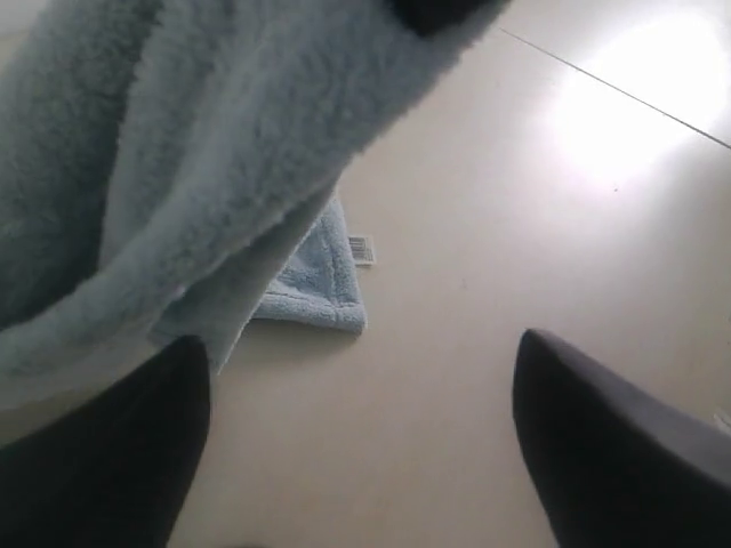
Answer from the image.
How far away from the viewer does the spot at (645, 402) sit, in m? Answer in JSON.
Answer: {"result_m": 0.085}
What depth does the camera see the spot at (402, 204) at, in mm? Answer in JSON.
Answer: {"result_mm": 447}
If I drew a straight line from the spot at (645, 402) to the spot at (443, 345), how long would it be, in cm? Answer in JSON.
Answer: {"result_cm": 28.3}
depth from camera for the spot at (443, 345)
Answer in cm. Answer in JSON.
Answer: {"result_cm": 36.5}
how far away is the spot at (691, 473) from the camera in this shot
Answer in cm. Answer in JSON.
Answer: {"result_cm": 6.5}
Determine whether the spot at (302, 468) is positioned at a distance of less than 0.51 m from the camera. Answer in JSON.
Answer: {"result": true}
